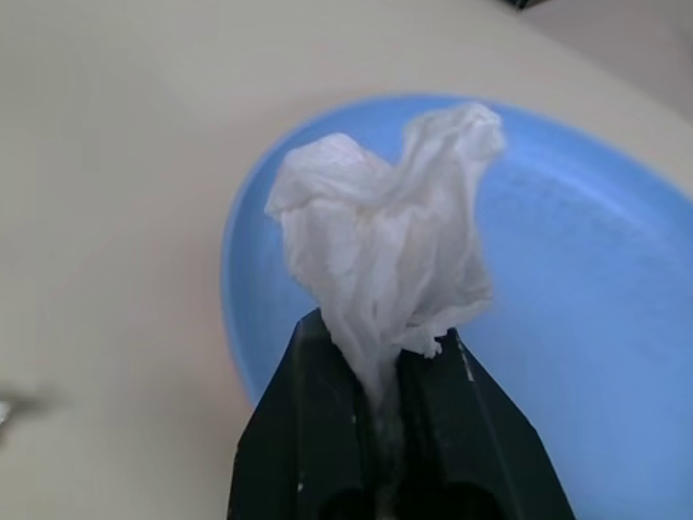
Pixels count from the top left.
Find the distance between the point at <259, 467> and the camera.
~6 cm
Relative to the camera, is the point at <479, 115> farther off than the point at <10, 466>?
no
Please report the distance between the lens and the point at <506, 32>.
~36 cm
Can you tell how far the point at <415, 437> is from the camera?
~7 cm
